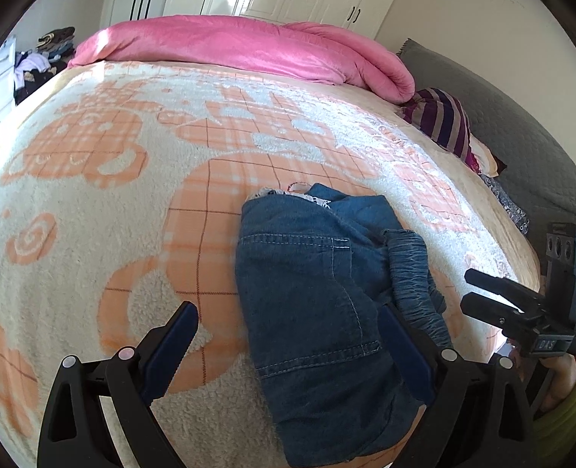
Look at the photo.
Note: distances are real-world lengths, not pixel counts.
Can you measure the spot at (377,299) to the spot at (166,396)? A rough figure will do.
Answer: About 15 cm
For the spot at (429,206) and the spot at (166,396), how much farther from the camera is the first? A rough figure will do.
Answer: About 26 cm
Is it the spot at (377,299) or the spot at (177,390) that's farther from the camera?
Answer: The spot at (377,299)
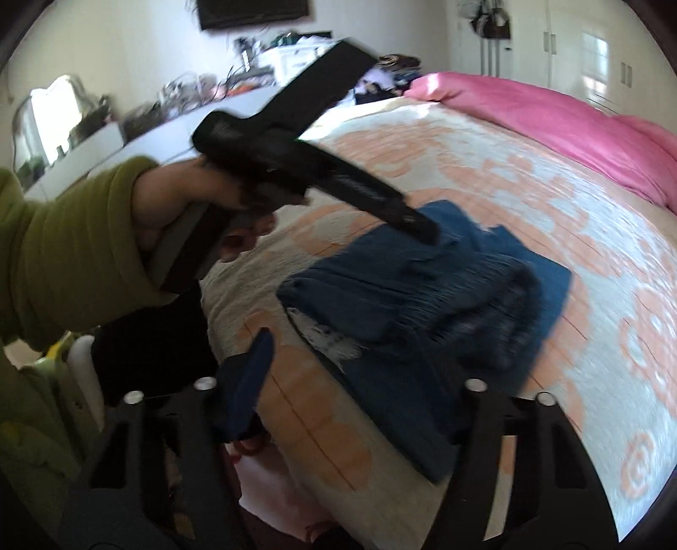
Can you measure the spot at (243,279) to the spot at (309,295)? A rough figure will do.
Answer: About 11 cm
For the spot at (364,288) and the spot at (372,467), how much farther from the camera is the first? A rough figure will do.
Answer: About 5 cm
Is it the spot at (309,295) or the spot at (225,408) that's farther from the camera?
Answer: The spot at (309,295)
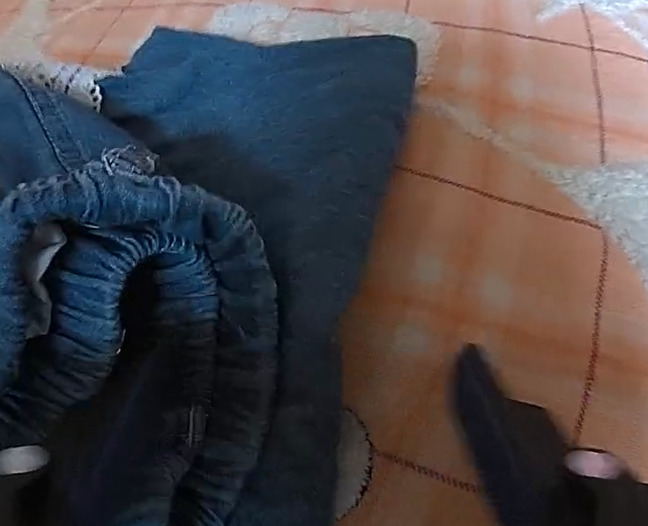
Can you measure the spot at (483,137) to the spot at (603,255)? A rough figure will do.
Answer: About 6 cm
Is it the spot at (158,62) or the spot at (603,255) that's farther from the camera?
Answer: The spot at (158,62)
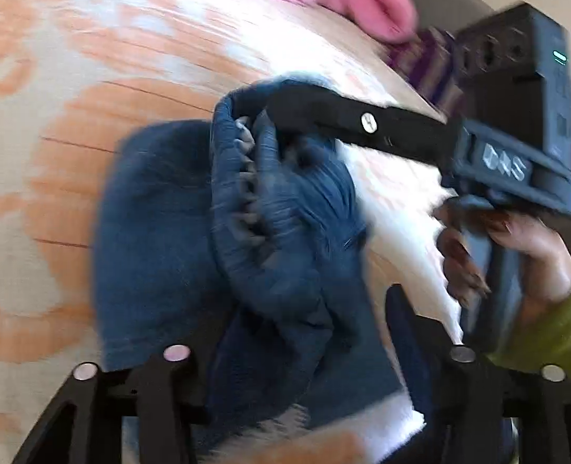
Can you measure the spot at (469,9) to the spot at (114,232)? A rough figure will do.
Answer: About 204 cm
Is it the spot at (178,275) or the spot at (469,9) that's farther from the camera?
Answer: The spot at (469,9)
